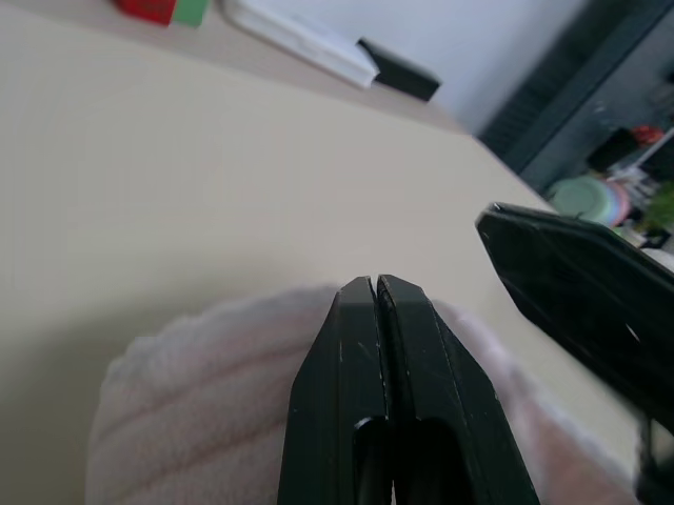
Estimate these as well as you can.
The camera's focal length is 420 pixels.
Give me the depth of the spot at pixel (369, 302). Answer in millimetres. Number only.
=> 78
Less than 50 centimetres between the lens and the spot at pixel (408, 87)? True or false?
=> False
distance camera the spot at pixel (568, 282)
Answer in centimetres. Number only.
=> 10.4
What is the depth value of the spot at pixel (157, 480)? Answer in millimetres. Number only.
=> 75
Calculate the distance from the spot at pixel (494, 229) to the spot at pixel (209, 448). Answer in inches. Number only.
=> 3.5
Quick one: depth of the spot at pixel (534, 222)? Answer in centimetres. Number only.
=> 11.0
